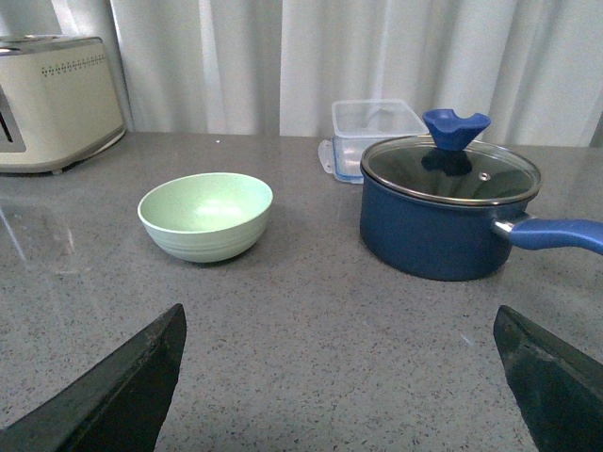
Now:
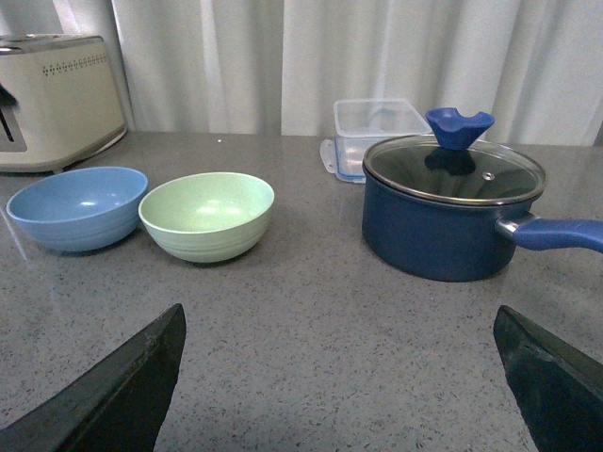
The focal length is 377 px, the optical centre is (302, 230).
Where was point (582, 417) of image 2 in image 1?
on the gripper
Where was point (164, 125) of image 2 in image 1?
[163, 126]
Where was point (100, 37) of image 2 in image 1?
[99, 38]
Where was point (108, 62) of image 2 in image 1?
[107, 63]
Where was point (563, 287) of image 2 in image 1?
[559, 286]
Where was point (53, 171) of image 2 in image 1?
[52, 172]
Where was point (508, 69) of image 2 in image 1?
[505, 70]
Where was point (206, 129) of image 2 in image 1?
[205, 130]
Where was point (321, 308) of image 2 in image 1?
[319, 307]
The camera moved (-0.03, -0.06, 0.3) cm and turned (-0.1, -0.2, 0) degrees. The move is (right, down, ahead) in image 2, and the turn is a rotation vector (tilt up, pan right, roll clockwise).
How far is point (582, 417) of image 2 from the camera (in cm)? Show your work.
Match in image 1: it moves with the camera, so can't triangulate
Depth by eye ~ 7.2 cm
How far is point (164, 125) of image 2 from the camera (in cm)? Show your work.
Match in image 1: (163, 126)
Lens distortion: small
With the camera's turn undone = (163, 126) rotated by (0.1, 0.2, 0) degrees = (164, 125)
Disparity in x = 164 - 164 = 0 px, too small to triangulate
Depth by eye ~ 77.0 cm
